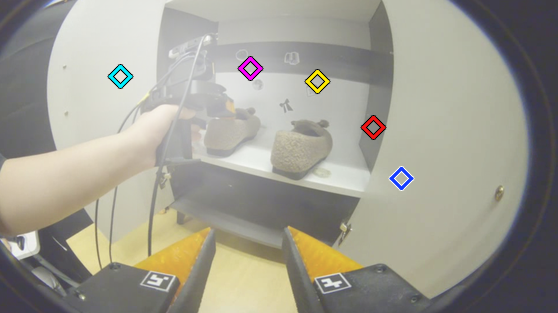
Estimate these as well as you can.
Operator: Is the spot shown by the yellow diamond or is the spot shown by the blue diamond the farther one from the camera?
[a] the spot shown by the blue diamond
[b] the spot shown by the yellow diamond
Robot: b
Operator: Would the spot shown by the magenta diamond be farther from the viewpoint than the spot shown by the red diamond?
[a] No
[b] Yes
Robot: b
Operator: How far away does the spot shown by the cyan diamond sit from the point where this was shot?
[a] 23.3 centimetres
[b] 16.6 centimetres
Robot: a
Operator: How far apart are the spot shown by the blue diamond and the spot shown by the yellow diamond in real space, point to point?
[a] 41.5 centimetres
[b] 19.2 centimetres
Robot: a
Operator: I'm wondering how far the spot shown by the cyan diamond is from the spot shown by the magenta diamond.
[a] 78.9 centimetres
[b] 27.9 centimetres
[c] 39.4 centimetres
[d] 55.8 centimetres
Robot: c
